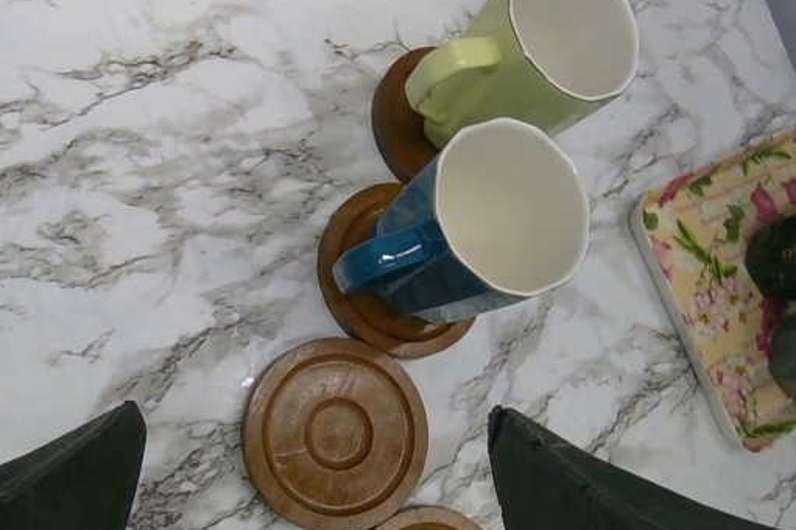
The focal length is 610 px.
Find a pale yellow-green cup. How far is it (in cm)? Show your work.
Location: (545, 53)
Opposite edges: (477, 16), (580, 118)
Apparent size = √((580 - 477)² + (118 - 16)²) = 145 px
Actual size ≈ 7.4 cm
Depth = focal length · actual size / apparent size = 610 · 7.4 / 145 = 31.1 cm
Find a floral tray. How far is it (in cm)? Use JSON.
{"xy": [695, 225], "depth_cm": 48.1}
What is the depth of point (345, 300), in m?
0.358
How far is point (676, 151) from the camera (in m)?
0.493
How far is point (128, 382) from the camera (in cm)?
31.8
